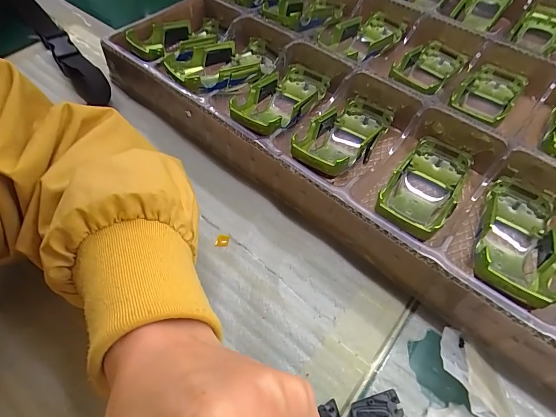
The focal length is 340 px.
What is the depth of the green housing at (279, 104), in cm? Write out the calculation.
Edges: (242, 125), (319, 73)
Physical size ≈ 9.8 cm
Apparent size = √((319 - 242)² + (125 - 73)²) = 93 px
Depth = focal length · physical size / apparent size = 340 · 9.8 / 93 = 35.8 cm
